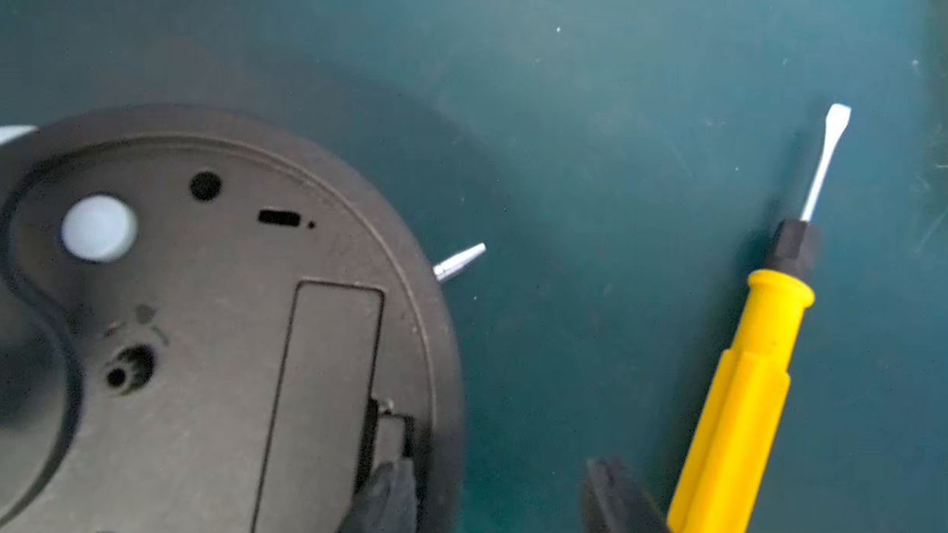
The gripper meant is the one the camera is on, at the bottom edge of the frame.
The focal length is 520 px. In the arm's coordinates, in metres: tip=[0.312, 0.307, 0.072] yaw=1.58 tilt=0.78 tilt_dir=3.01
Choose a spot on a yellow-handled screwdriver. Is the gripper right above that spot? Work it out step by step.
Yellow-handled screwdriver: at (741, 423)
Where the gripper would land: (463, 455)
Gap right in the picture ≈ 0.079 m
Gap up in the picture ≈ 0.009 m
Picture right, in the arm's axes = (cos(yaw), sin(yaw)) = (cos(1.58), sin(1.58)) = (-0.009, 1.000)
Picture up, in the arm's axes = (-sin(yaw), cos(yaw)) = (-1.000, -0.009)
Move = gap right × picture right + gap up × picture up = 0.079 × (-0.009, 1.000) + 0.009 × (-1.000, -0.009) = (-0.010, 0.079) m
Goal = tip + move = (0.312, 0.307) + (-0.010, 0.079) = (0.302, 0.386) m
Length of the move = √((-0.010)² + 0.079²) = 0.080 m
Lined up (within 0.02 m)? 0.080 ≥ 0.02, so no
